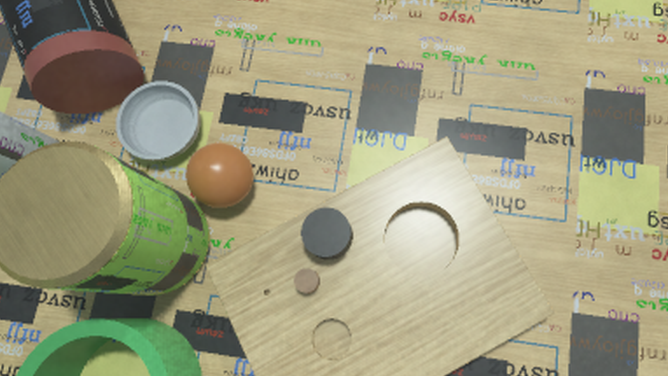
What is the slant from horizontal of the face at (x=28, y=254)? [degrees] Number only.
0

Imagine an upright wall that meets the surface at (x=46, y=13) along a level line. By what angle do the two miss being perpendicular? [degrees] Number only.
7

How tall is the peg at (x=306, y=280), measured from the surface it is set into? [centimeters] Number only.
1

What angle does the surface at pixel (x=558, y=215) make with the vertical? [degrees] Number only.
90

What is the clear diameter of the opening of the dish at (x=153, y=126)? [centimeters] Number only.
5

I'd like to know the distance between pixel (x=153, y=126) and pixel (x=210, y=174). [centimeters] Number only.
9

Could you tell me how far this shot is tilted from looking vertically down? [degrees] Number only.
16

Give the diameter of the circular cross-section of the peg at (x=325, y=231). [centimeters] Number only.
3

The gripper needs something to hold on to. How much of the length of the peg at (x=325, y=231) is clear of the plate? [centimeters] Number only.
2

